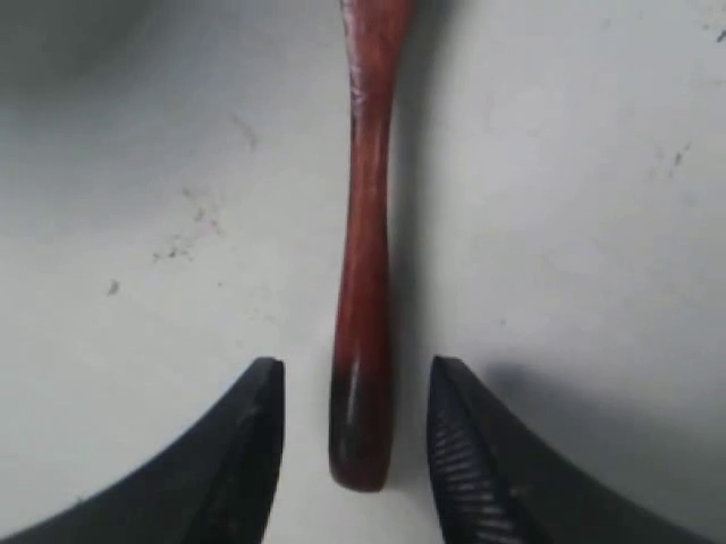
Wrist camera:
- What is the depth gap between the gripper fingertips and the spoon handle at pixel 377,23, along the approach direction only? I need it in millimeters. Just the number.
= 18
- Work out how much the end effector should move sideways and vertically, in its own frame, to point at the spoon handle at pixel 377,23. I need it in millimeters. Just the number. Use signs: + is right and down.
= 4, -75
